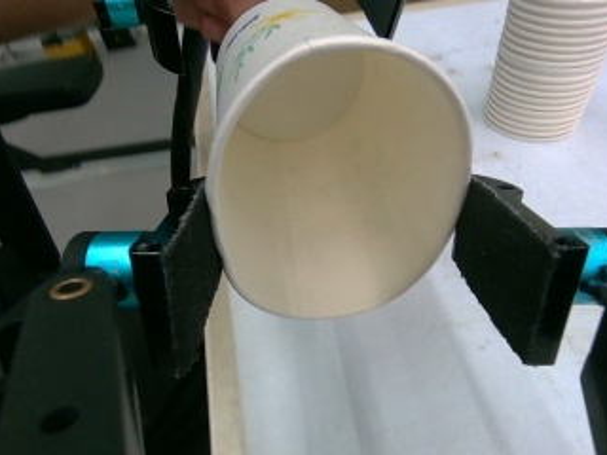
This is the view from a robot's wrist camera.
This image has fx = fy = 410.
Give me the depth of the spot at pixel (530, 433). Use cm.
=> Roughly 17.3 centimeters.
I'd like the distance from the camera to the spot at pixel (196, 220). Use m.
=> 0.085 meters or so.
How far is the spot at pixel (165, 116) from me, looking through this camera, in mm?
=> Roughly 1597 millimeters from the viewpoint.
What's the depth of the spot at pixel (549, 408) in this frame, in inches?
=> Maybe 7.1 inches.
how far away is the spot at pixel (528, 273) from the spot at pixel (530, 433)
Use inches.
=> approx 5.2 inches
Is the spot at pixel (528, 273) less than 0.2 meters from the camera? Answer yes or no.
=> Yes
